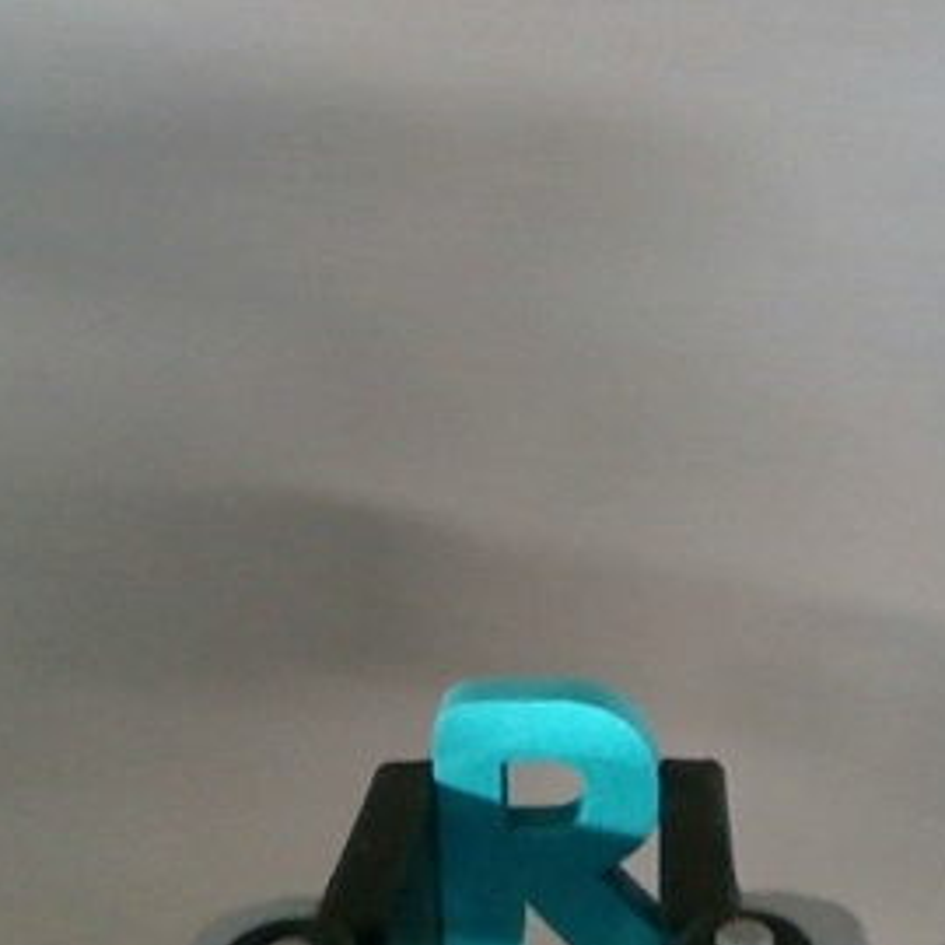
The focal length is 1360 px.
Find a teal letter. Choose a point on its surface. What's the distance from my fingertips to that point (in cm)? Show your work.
Where the fingertips would meet: pixel (548, 827), depth ~ 16.4 cm
Teal letter: pixel (509, 855), depth ~ 14.7 cm
Ahead = object depth - fingertip depth = 14.7 - 16.4 = -1.7 cm
Right of the fingertips ~ -0.3 cm
Down from the fingertips ~ -0.3 cm
Straight-line distance = sqrt(ahead**2 + right**2 + down**2) = sqrt((-1.7)**2 + (-0.3)**2 + (-0.3)**2) = 1.8 cm
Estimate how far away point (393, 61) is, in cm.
22.7
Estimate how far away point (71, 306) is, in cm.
23.5
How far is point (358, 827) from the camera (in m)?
0.142
